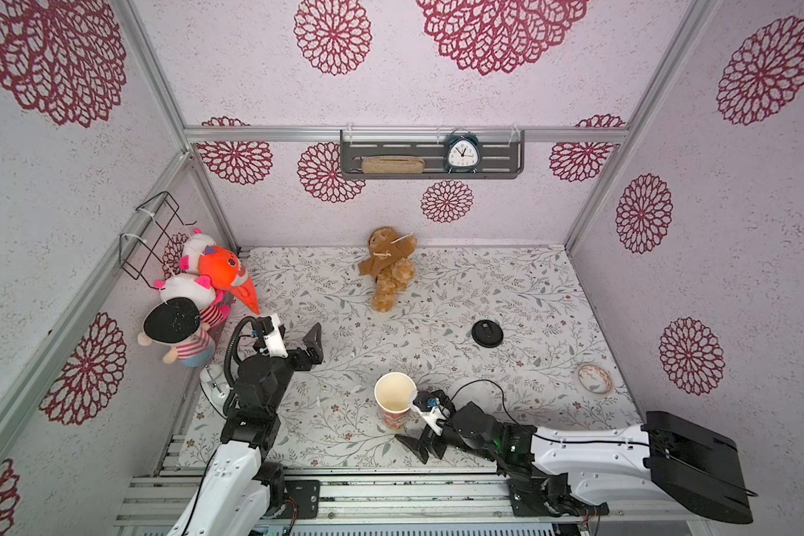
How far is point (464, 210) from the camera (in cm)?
118.6
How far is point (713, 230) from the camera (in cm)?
73.8
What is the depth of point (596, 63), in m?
0.835
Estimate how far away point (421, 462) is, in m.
0.718
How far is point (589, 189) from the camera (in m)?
1.104
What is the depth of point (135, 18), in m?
0.748
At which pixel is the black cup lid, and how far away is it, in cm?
(487, 333), 100.7 cm
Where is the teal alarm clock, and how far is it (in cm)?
(462, 154), 91.6 cm
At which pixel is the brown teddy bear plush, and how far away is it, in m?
(389, 259), 1.091 m
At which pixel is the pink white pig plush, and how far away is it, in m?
(188, 283), 0.858 m
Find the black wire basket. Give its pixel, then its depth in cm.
(142, 251), 76.8 cm
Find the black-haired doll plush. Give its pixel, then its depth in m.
(179, 323), 0.784 m
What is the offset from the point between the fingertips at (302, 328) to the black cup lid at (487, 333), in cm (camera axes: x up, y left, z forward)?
-4.2, -47.8, 20.1
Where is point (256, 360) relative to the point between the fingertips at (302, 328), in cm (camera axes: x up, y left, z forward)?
-3.2, 3.5, -18.4
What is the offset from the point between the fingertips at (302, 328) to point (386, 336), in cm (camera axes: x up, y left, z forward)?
-5.1, -19.1, 21.0
